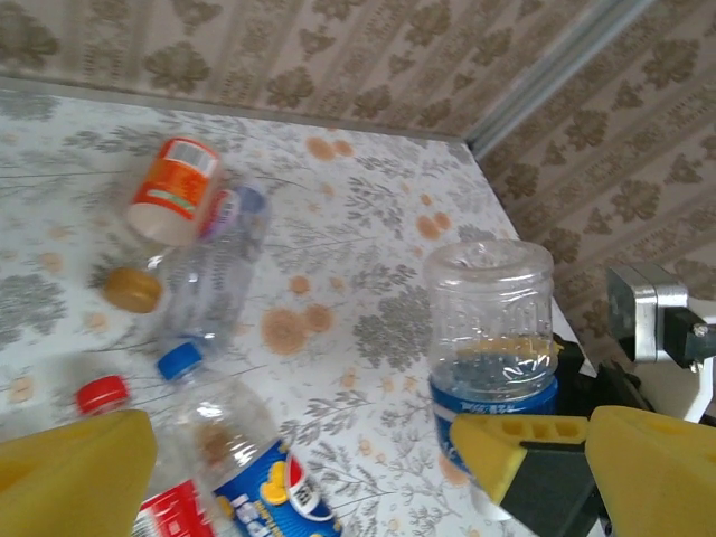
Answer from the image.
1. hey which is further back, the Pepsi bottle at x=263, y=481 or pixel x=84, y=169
Pixel x=84, y=169.
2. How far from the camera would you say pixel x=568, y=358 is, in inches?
About 10.2 inches.
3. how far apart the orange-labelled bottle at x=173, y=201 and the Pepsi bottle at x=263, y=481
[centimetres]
About 21.9 centimetres.
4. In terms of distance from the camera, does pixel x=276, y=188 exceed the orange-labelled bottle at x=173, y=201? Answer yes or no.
Yes.
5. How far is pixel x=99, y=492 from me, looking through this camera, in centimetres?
About 7.6 centimetres.
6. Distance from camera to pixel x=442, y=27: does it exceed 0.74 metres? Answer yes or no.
No.
